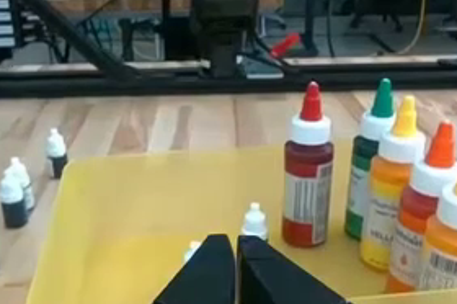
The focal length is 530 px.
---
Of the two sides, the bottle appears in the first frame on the right.
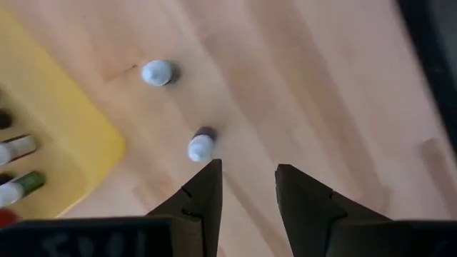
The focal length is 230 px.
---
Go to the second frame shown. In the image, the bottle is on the left.
